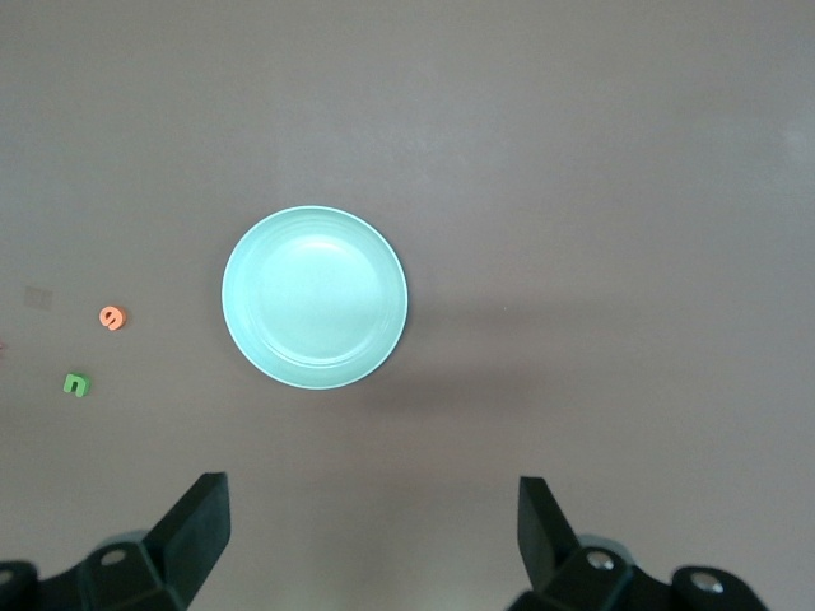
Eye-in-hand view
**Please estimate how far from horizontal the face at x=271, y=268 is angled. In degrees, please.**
6 deg

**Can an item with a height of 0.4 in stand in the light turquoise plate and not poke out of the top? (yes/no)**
yes

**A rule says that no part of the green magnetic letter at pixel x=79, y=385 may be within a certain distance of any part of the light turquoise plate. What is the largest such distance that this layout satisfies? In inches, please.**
7.4 in

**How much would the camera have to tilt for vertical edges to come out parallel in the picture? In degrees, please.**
81 deg

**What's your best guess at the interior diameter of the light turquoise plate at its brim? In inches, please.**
7.4 in

